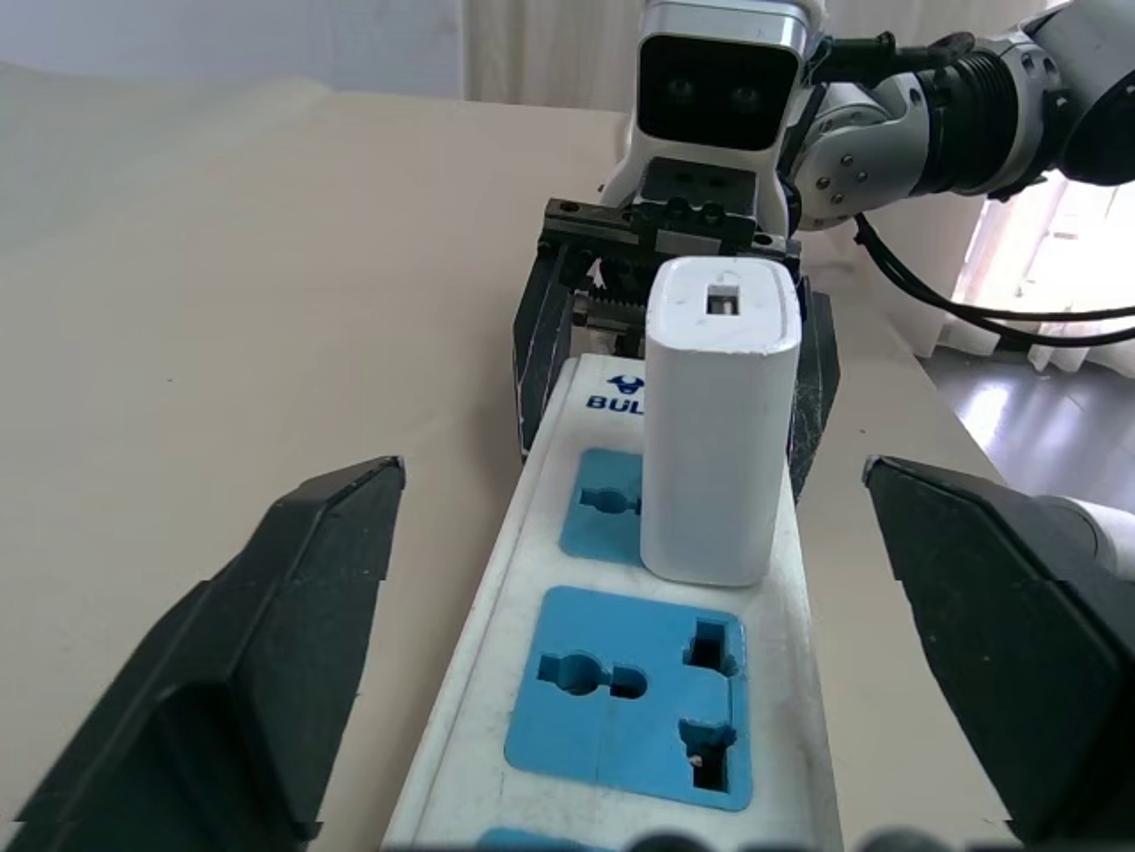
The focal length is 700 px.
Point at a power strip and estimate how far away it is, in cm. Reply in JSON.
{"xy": [593, 648], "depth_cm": 10.6}
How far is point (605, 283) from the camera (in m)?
0.213
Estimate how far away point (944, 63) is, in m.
0.267
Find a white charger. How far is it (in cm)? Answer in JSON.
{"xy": [722, 315], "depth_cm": 10.3}
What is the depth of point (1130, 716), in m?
0.061
